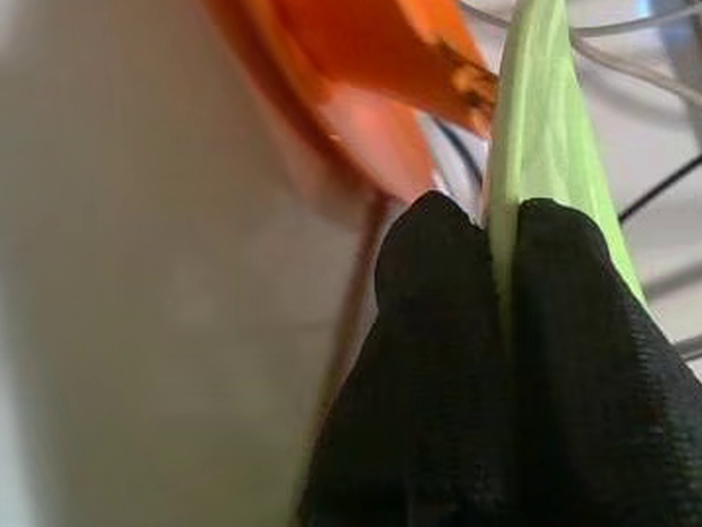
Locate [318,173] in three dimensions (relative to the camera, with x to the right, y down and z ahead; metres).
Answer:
(-0.012, -0.034, 0.304)

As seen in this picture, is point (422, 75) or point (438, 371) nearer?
point (438, 371)

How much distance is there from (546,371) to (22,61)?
14.0 centimetres

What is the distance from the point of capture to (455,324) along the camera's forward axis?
7.0cm

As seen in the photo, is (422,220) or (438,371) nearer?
(438,371)

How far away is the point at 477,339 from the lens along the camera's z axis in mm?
68

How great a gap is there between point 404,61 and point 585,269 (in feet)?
0.69

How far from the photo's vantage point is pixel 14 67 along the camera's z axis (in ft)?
0.54

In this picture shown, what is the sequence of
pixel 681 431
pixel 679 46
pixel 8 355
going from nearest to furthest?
pixel 681 431, pixel 8 355, pixel 679 46

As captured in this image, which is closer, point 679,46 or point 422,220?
point 422,220

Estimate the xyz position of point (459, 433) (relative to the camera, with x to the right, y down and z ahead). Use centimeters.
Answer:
(0.8, 1.3, 6.2)

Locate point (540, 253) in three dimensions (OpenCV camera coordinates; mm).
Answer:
(19, -1, 79)

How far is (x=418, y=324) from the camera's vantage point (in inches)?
2.80

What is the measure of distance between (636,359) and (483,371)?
13mm

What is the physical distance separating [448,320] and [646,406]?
0.02 m

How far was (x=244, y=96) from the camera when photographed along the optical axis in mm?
261

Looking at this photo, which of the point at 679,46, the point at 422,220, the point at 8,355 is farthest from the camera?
the point at 679,46

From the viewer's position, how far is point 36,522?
0.441 ft

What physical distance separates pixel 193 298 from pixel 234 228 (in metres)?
0.04

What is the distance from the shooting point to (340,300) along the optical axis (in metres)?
0.28

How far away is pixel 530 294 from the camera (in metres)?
0.07

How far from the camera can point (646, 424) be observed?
0.06m
